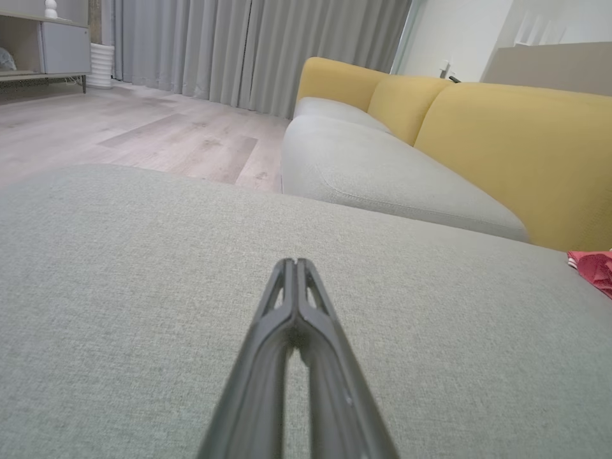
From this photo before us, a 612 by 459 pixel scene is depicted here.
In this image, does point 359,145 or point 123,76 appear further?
point 123,76

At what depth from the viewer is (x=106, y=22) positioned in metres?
3.04

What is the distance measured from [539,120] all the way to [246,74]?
3226 millimetres

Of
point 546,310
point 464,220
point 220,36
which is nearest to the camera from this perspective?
point 546,310

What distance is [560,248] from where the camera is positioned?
2.443 ft

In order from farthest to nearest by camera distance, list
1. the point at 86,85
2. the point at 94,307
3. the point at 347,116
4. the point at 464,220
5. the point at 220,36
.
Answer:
the point at 220,36 → the point at 86,85 → the point at 347,116 → the point at 464,220 → the point at 94,307

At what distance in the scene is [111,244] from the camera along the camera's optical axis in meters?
0.26

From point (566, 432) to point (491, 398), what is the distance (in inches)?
2.08

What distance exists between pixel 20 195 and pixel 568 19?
2.29 meters

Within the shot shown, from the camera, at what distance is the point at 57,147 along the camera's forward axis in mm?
1382

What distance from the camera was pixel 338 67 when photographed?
107.39 inches

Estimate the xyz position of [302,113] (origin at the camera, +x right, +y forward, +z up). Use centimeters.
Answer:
(-2.5, 210.4, 77.6)

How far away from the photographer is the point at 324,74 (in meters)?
2.75

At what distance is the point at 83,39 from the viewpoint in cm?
230.0

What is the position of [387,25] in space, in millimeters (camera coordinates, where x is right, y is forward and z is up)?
(849, 3297, 2123)

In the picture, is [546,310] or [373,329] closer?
[373,329]

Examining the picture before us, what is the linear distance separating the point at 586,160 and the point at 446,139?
68.4 cm

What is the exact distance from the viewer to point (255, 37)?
3.32 metres

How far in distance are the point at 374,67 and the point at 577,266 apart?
11.660ft

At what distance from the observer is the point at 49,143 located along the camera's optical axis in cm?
140.0

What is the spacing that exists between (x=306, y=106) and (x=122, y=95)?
1.74m

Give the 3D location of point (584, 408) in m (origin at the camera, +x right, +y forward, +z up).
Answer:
(0.205, 0.219, -0.132)

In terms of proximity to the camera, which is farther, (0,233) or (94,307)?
(0,233)
